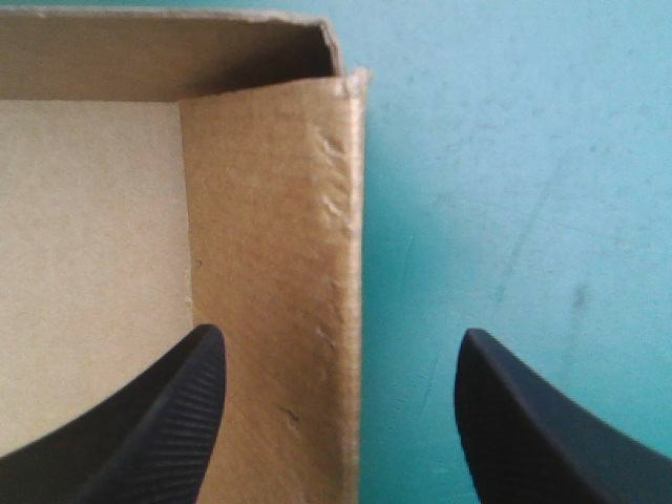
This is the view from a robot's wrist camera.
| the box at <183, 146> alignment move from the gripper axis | 6.3 centimeters left / 3.0 centimeters up |
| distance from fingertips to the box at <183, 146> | 12.5 centimeters |
